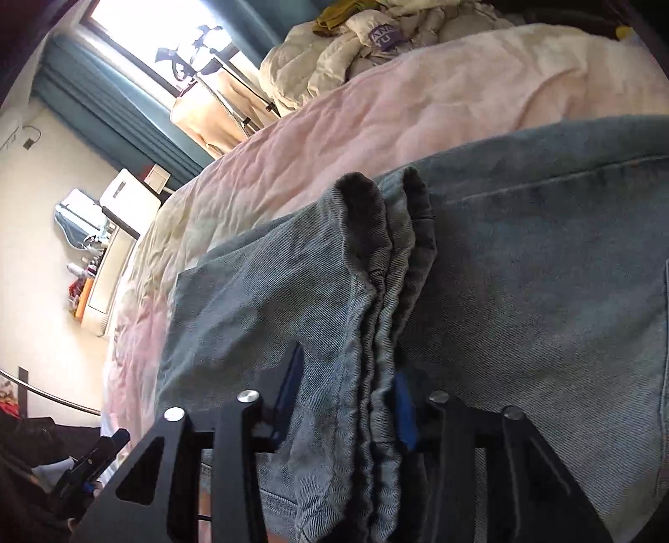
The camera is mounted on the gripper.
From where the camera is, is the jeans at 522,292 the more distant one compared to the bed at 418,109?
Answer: No.
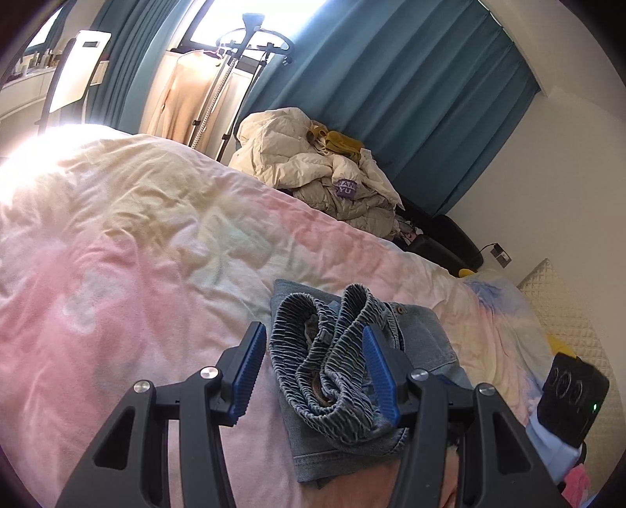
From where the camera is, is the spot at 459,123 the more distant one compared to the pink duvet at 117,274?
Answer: Yes.
